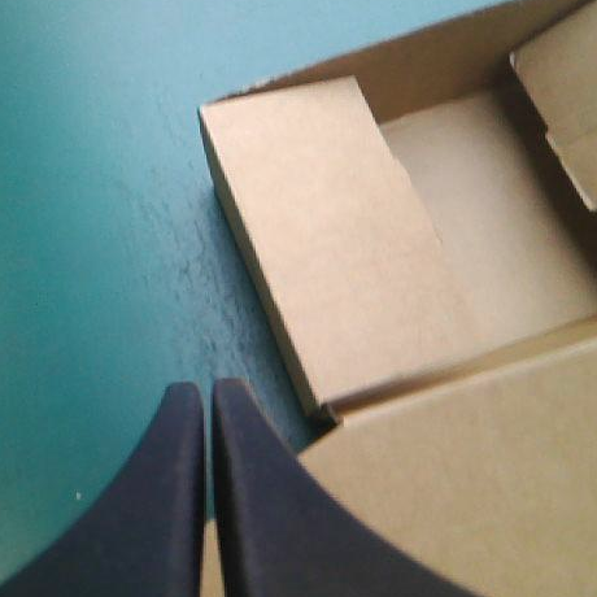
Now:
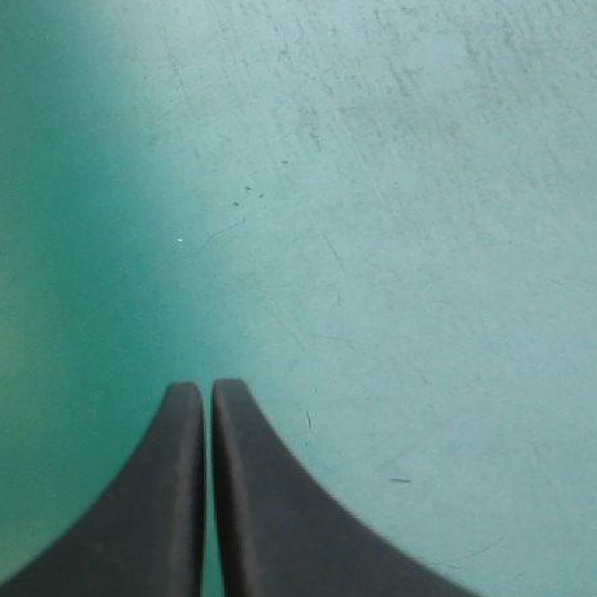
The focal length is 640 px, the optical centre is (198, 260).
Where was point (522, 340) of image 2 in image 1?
out of view
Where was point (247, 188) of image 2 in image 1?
hidden
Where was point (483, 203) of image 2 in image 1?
hidden
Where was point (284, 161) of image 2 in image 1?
hidden
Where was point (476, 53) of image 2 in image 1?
hidden
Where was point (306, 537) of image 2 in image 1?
on the gripper
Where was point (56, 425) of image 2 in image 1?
out of view
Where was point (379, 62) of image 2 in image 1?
hidden
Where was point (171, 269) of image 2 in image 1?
hidden
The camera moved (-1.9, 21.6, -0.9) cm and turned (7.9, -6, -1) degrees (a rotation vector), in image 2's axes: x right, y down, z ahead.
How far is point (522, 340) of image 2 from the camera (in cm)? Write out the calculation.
In image 1: out of view, so can't triangulate
Estimated depth ≈ 33.2 cm
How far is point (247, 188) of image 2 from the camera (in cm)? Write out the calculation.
In image 1: hidden, so can't triangulate
Estimated depth ≈ 39.6 cm
